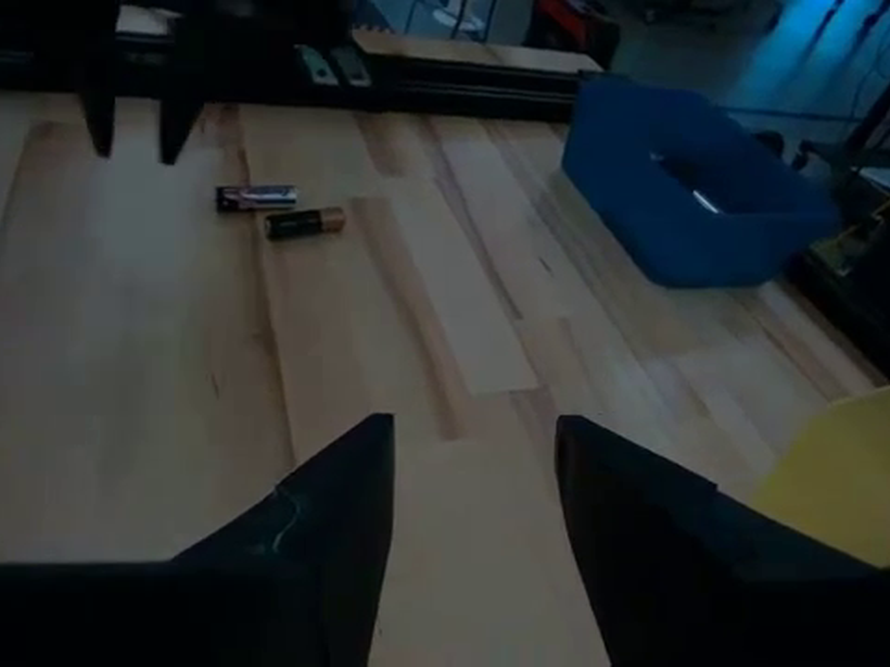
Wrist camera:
[request] Measured from the yellow bin located at column 863, row 490, is the battery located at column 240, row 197 up or down in the camera frame?
A. up
B. down
[reply] A.
[request] Move the battery, not the camera: which way, horizontally, gets it centred in the image?
A. right
B. left
[reply] A.
[request] Right or left — which way should the gripper go to back away from the yellow bin located at column 863, row 490?
A. left
B. right
[reply] A.
